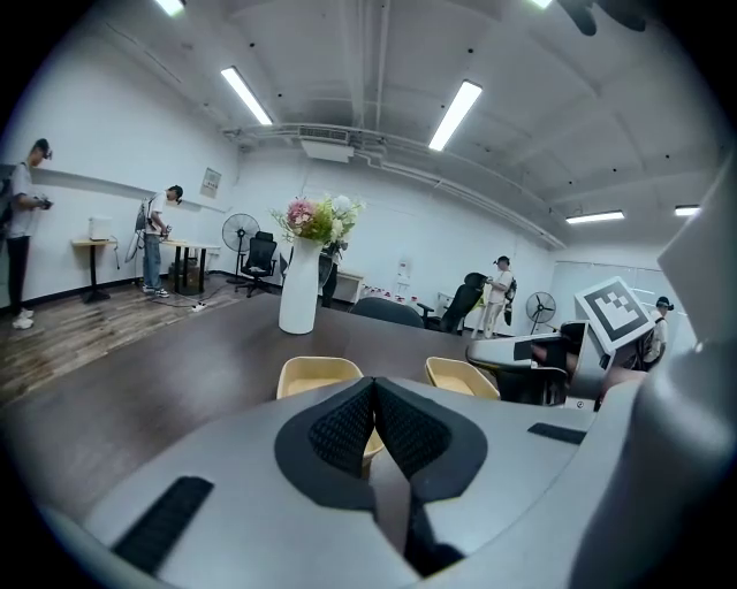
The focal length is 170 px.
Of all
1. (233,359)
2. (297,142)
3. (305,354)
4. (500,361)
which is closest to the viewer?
(500,361)

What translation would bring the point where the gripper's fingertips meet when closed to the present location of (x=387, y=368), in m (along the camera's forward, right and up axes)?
(0.246, 0.033, -0.112)

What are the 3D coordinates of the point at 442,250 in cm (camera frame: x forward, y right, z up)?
(319.3, 145.2, 82.6)

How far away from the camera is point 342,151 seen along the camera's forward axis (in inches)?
95.62

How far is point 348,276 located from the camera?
249.5 cm

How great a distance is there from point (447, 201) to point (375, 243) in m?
1.697

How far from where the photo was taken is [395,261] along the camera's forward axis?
10.507 feet

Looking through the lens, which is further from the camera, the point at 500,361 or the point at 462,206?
the point at 462,206

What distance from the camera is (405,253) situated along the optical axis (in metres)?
3.190

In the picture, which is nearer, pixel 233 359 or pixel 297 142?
pixel 233 359

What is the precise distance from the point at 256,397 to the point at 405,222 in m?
3.393

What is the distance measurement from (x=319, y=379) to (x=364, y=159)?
3.852 m

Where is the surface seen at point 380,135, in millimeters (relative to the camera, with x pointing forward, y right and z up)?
(2017, 179, 2296)

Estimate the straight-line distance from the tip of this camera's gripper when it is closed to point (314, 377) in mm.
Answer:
199

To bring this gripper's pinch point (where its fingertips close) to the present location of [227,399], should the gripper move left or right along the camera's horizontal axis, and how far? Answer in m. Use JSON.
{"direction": "left", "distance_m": 0.197}

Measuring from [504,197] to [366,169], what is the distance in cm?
296.9

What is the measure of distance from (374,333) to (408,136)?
11.683ft

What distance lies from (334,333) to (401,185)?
3.444m

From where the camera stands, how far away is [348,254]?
319.5cm

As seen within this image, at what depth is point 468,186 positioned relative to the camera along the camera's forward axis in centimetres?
286.3

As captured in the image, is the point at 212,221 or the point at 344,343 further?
the point at 212,221

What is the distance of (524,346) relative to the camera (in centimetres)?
12.8

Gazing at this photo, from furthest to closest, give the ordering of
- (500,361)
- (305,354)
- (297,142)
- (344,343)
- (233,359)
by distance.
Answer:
(297,142), (344,343), (305,354), (233,359), (500,361)

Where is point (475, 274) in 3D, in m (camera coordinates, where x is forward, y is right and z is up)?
(1.574, 1.065, 0.181)

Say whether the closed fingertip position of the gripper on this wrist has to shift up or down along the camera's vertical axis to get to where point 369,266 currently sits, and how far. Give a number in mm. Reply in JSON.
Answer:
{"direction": "up", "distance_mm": 542}

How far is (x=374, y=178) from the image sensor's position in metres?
3.005

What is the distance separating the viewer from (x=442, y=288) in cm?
326.0
